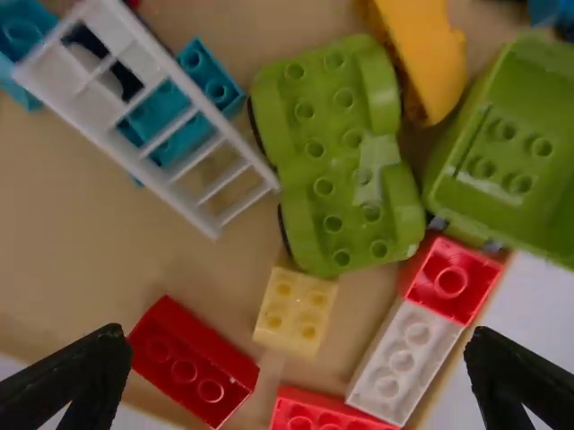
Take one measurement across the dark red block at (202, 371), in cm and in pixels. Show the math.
True size ≈ 6.5 cm
Endpoints: (138, 323), (242, 402)
Apparent size = √((242 - 138)² + (402 - 323)²) = 131 px
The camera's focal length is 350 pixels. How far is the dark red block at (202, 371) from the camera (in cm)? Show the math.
Depth = focal length · true size / apparent size = 350 · 6.5 / 131 = 17.4 cm
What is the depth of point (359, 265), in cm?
16.1
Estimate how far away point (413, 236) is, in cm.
15.0
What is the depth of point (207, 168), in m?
0.179
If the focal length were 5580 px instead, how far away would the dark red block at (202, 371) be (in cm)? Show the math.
Depth = focal length · true size / apparent size = 5580 · 6.5 / 131 = 276.9 cm
